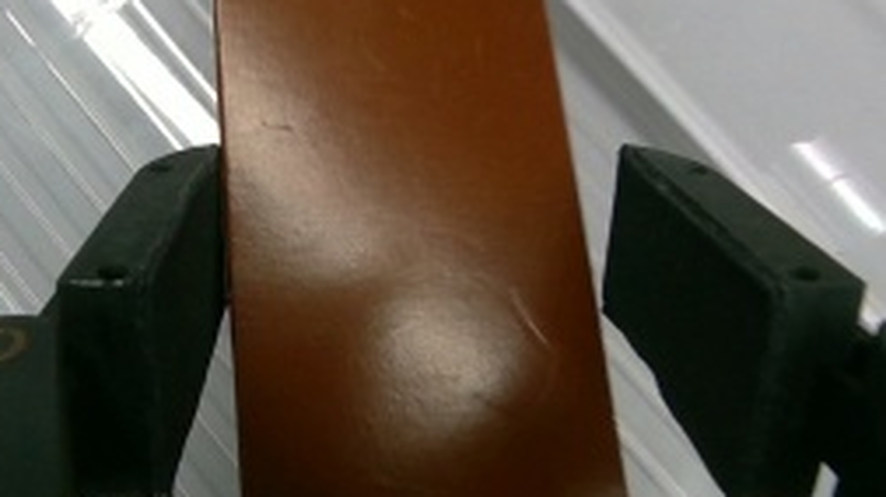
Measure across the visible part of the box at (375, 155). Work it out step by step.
True span ≈ 4.2 cm
Edges: (225, 165), (568, 144)
Span in the image = √((568 - 225)² + (165 - 144)²) = 344 px
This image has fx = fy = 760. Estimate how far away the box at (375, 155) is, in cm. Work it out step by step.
Distance = focal length · true span / span in the image = 760 · 4.2 / 344 = 9.3 cm
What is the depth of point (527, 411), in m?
0.084
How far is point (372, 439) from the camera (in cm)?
8.2
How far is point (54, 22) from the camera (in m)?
0.161
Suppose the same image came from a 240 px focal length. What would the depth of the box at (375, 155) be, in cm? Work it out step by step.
Distance = focal length · true span / span in the image = 240 · 4.2 / 344 = 2.9 cm
